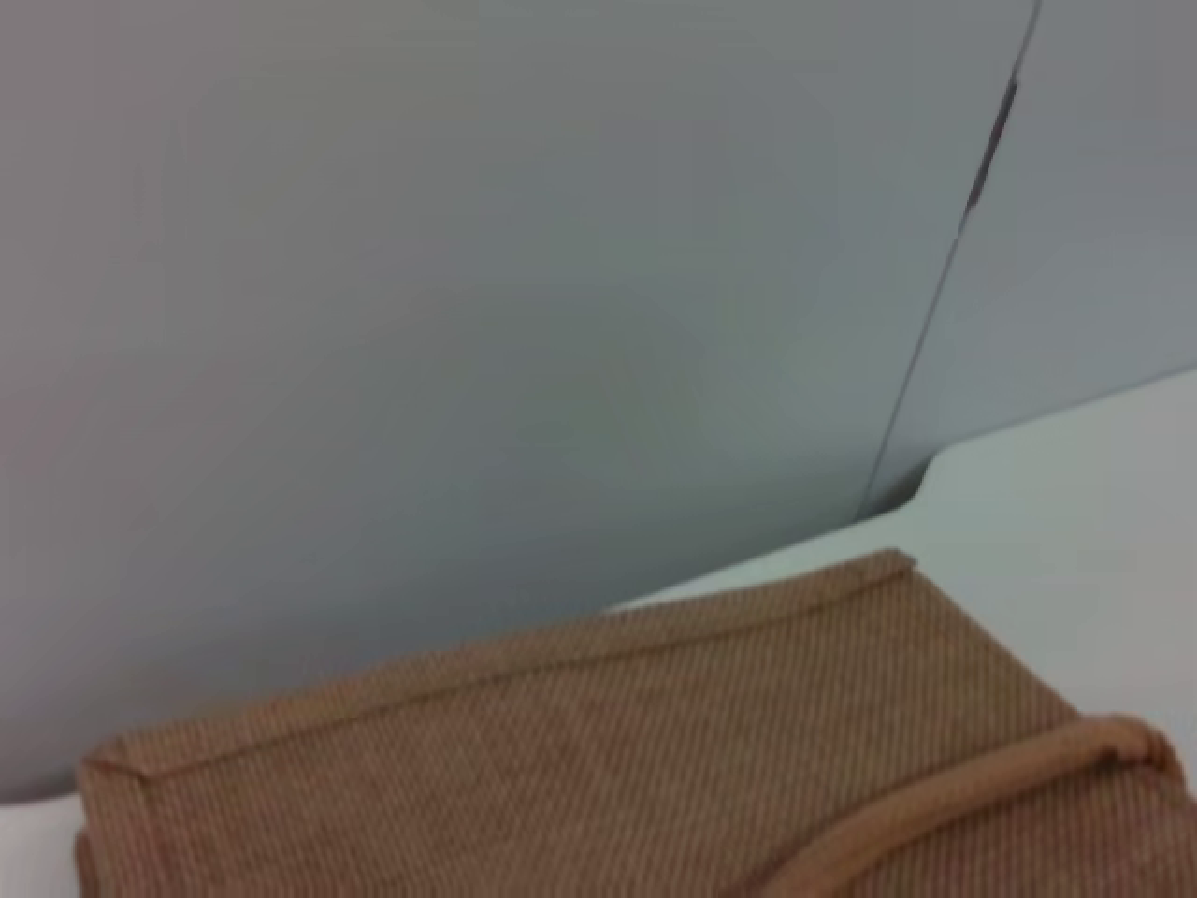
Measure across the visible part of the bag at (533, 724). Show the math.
Physical span ~ 25.1 cm
Opposite edges: (178, 724), (1145, 724)
Span in pixels = 1145 - 178 = 967 px
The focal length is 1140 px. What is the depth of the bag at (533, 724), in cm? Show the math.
Distance from the camera = focal length * physical span / span in pixels = 1140 * 25.1 / 967 = 29.6 cm
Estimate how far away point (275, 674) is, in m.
0.338
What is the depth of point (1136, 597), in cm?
40.7
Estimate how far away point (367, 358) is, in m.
0.294
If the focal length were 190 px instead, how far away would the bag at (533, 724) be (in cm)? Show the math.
Distance from the camera = focal length * physical span / span in pixels = 190 * 25.1 / 967 = 4.9 cm
